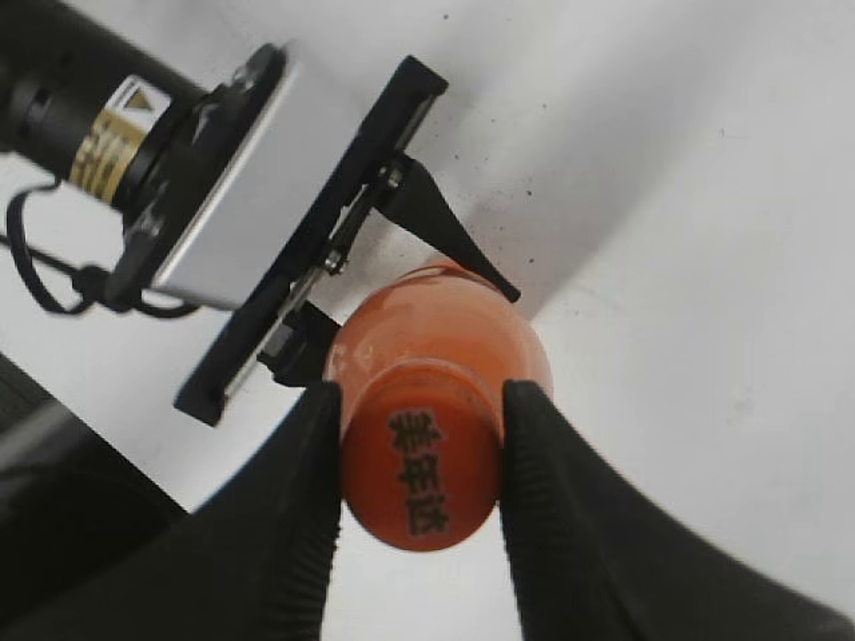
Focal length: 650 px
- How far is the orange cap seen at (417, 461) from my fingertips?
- roughly 1.1 centimetres
